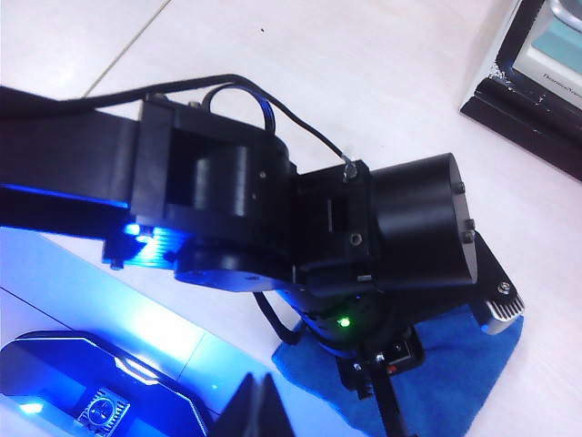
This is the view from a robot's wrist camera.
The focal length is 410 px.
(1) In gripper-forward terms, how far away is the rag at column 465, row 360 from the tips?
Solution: It's 17 centimetres.
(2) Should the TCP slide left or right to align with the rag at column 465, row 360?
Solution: The rag at column 465, row 360? right.
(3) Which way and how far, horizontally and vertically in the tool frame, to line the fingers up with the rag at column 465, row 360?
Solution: Go 14 centimetres to the right and 19 centimetres down.
